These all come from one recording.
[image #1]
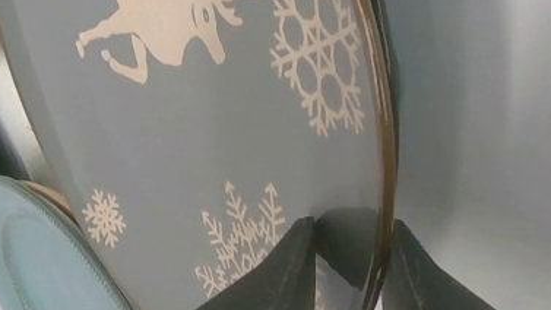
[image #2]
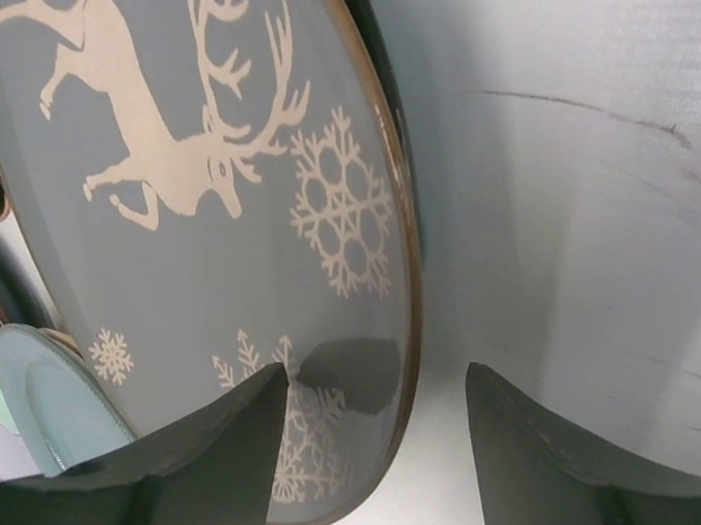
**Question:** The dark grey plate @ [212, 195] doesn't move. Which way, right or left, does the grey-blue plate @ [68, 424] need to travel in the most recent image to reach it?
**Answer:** right

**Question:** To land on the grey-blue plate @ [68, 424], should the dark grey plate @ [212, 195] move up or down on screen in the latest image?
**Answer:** down

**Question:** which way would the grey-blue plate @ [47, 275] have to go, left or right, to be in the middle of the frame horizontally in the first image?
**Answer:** right

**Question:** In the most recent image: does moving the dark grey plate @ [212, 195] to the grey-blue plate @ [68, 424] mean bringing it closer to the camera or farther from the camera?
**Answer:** farther

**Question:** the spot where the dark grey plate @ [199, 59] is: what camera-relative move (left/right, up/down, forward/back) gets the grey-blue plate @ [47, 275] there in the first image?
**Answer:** 15.8 cm right / 10.7 cm up / 20.6 cm back

